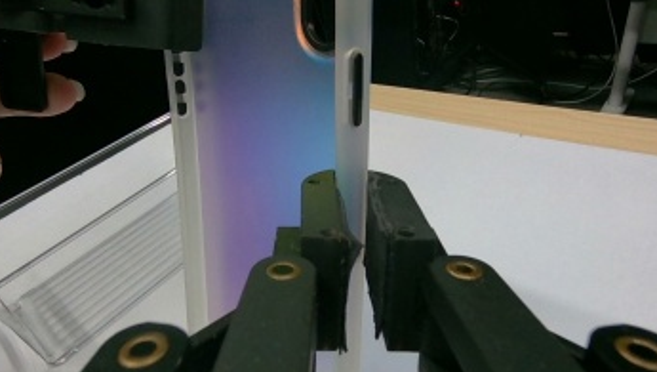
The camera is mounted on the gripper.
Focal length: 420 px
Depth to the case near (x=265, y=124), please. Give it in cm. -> 11.3 centimeters.
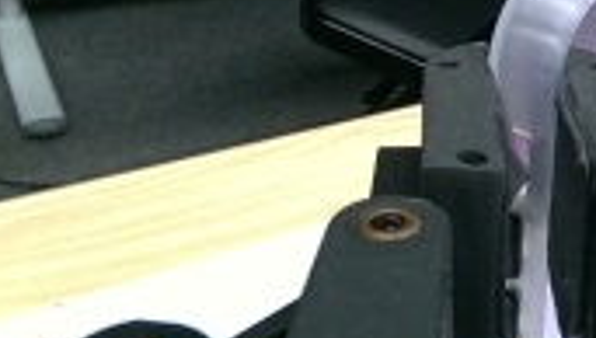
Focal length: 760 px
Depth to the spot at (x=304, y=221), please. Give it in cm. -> 46.2 centimeters.
